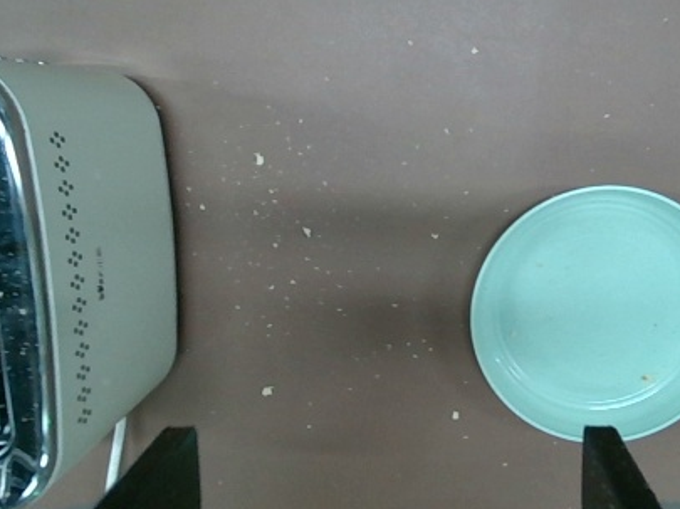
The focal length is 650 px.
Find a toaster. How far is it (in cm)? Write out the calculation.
Pixel: (26, 288)
Opposite edges: (34, 64), (34, 498)
Apparent size = 498 - 64 = 434 px
Real size ≈ 23.5 cm
Depth = focal length × real size / apparent size = 650 × 23.5 / 434 = 35.2 cm
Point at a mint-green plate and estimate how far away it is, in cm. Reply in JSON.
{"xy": [603, 313], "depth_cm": 50.0}
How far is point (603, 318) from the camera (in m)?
0.501
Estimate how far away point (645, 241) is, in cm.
48.9
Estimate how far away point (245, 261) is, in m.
0.505
